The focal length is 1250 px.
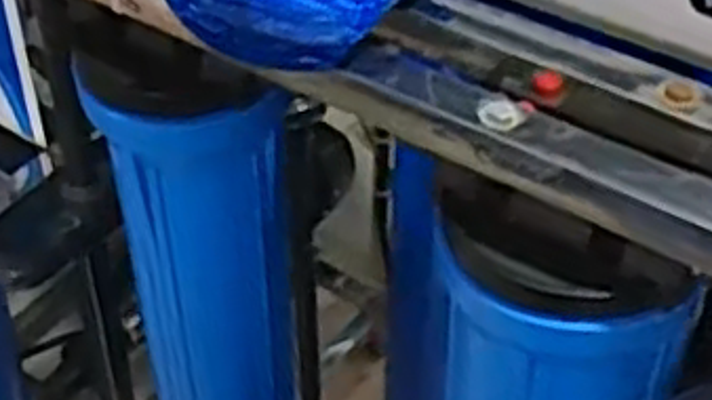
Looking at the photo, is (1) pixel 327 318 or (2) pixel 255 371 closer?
(2) pixel 255 371

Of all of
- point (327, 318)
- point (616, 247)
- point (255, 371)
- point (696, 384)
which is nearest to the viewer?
point (616, 247)

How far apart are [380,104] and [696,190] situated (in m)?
0.140

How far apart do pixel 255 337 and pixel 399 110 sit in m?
0.302

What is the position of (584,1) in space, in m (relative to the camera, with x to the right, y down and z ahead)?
(0.112, -0.098, 0.628)

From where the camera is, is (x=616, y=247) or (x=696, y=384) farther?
(x=696, y=384)

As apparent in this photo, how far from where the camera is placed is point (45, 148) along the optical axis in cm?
99.8

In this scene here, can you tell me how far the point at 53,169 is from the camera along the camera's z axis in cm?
100.6

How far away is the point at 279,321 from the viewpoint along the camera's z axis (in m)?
0.823

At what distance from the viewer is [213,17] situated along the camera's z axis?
0.576 meters

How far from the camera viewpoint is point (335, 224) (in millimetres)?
1745

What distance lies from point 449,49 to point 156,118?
0.165m

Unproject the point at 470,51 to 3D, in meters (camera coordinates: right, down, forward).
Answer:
(0.056, -0.073, 0.622)

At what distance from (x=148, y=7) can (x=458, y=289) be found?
0.213 meters

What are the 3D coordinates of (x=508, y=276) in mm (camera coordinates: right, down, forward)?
(70, 35, 587)

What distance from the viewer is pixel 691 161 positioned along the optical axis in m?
0.577

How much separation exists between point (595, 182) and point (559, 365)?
0.143 metres

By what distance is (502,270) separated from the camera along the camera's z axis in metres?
0.587

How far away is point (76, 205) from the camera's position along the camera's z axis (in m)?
0.983

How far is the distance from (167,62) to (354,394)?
108.1cm

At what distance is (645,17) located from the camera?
61.4cm

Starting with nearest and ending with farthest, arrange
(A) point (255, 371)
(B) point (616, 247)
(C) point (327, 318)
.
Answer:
(B) point (616, 247)
(A) point (255, 371)
(C) point (327, 318)
